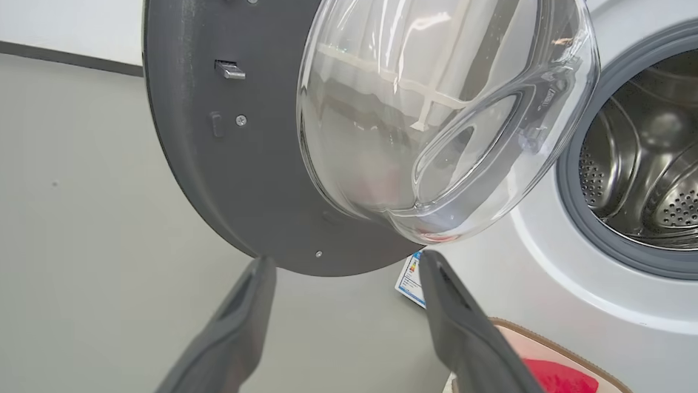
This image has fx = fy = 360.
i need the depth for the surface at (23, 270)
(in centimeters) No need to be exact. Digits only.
56

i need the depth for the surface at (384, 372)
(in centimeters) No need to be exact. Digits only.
58

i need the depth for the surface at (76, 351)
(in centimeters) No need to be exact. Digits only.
48

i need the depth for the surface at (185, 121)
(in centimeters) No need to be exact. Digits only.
21

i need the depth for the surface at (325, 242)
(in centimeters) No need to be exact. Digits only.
36

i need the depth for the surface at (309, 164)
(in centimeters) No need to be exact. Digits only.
28

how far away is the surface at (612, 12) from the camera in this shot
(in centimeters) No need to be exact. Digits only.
42

